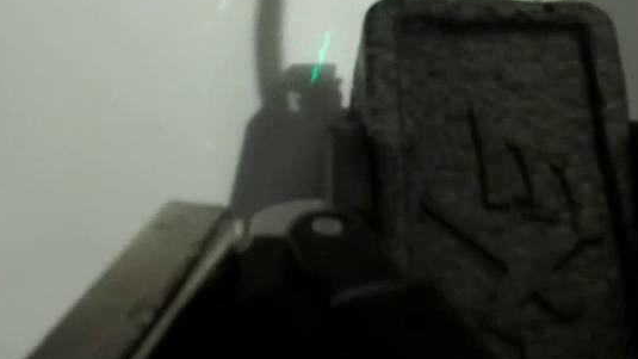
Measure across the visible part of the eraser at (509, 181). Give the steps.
Real size ~ 4.3 cm
Opposite edges: (373, 183), (627, 180)
Size in pixels = sqrt((627 - 373)**2 + (183 - 180)**2) = 254 px
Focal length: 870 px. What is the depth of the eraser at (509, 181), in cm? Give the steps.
Distance from the camera = focal length * real size / size in pixels = 870 * 4.3 / 254 = 14.7 cm
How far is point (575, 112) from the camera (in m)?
0.152
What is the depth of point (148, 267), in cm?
11.0
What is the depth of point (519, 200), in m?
0.142
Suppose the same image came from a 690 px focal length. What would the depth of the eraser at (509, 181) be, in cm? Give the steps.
Distance from the camera = focal length * real size / size in pixels = 690 * 4.3 / 254 = 11.7 cm
